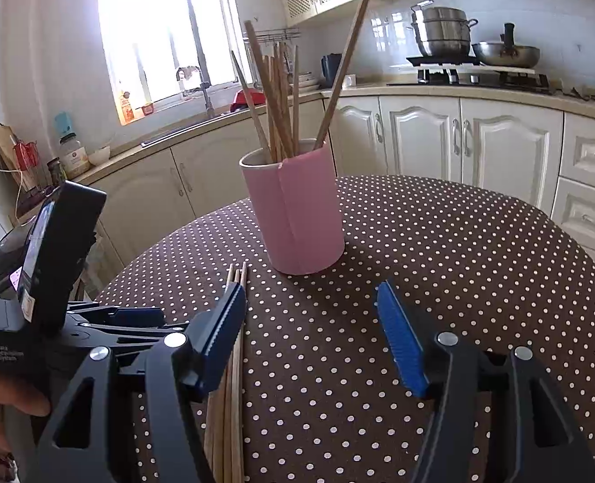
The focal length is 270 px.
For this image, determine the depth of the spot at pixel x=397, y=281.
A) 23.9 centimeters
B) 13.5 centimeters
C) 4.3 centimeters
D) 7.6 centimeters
A
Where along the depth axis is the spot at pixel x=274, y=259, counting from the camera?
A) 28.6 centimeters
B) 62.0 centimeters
A
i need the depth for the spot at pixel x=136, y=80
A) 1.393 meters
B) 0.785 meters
A
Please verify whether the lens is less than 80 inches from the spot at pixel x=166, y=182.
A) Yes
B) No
A
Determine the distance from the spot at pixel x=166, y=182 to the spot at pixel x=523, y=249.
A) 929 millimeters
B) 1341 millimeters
B
